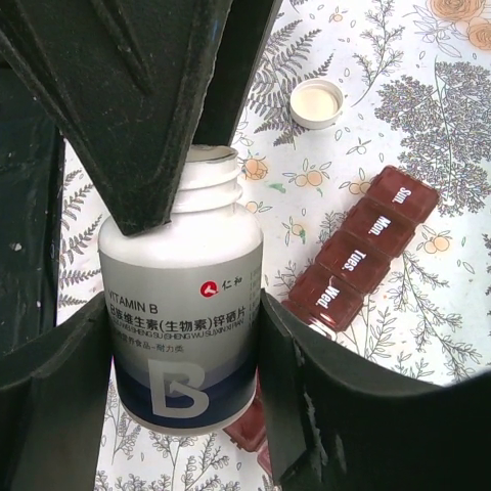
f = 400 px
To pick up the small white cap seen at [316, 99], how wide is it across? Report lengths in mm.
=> 40 mm.
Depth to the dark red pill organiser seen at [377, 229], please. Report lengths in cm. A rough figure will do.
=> 25 cm.
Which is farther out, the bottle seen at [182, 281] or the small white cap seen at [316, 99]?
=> The small white cap.
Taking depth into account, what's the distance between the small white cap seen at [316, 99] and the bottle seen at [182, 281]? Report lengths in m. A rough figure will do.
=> 0.27 m.
